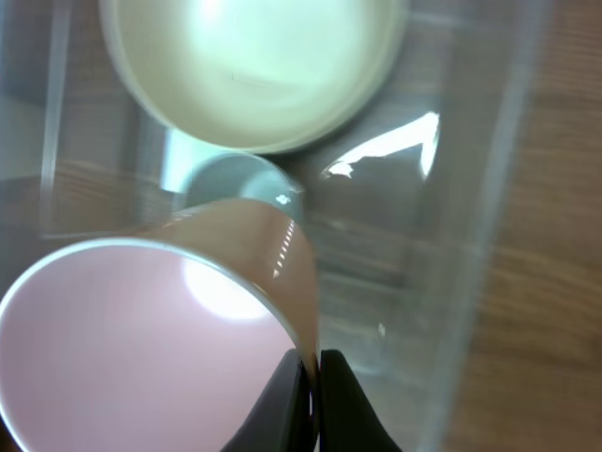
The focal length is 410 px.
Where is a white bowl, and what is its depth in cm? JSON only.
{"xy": [252, 70], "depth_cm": 29.2}
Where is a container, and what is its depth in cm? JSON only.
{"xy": [403, 176], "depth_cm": 31.7}
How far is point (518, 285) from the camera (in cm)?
31.1
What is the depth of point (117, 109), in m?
0.353
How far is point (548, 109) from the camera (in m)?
0.293
